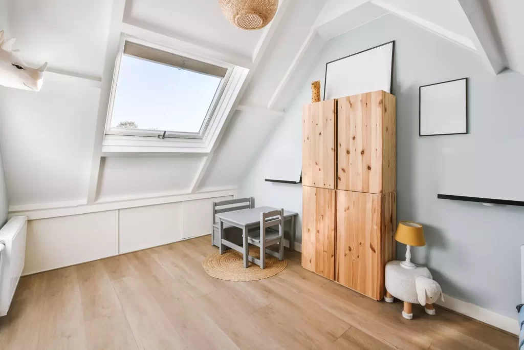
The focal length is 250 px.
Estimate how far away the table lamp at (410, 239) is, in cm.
200.8
